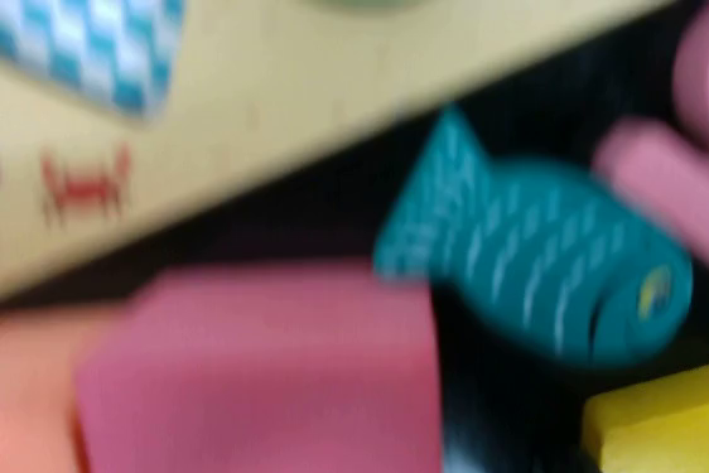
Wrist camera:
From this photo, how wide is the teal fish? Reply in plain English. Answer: I'd say 0.024m.
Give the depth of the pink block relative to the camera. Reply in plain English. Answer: Its depth is about 0.081m.
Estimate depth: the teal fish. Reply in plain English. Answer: It's about 0.100m away.
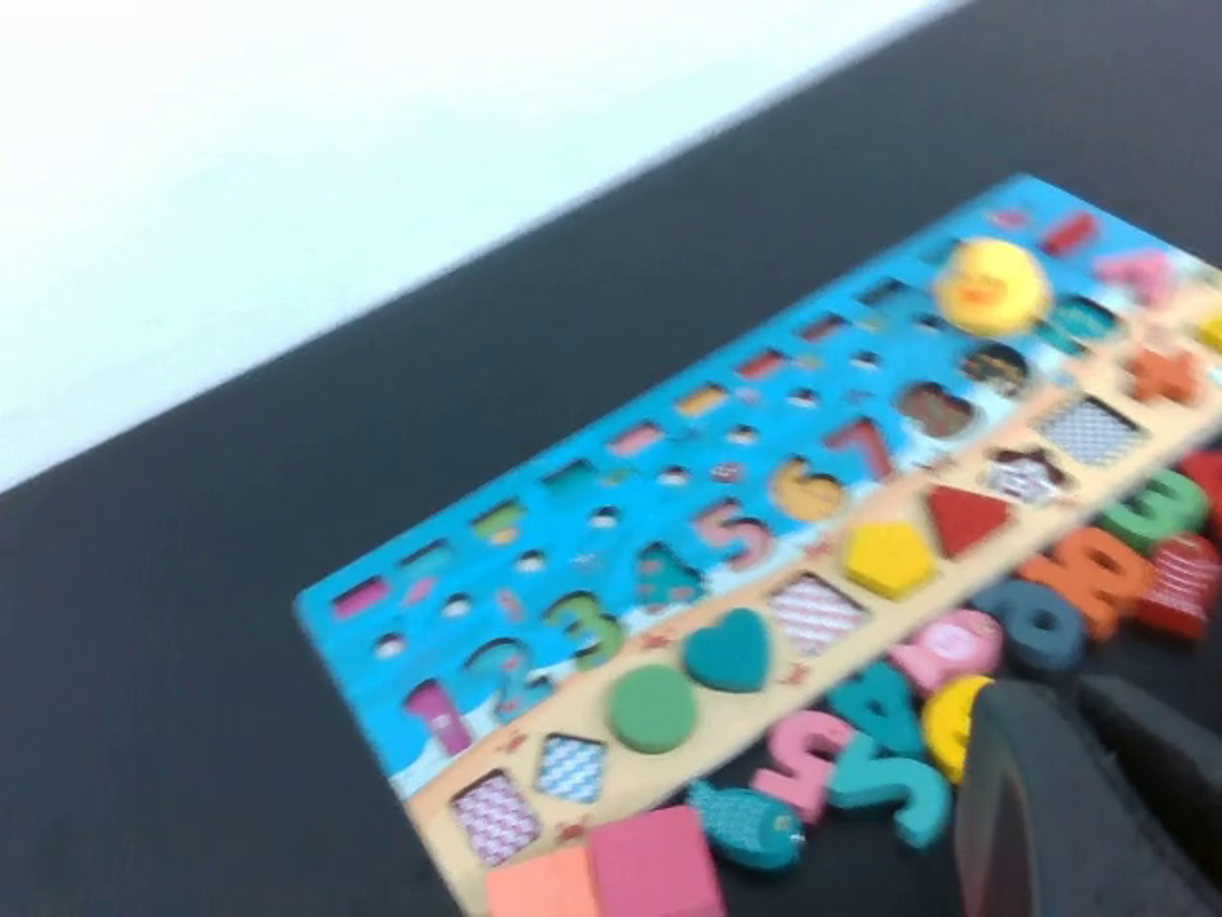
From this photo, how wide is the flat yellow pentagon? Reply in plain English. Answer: I'd say 0.036m.
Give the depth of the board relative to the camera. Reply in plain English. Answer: Its depth is about 0.526m.
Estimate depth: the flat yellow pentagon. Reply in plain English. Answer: It's about 0.472m away.
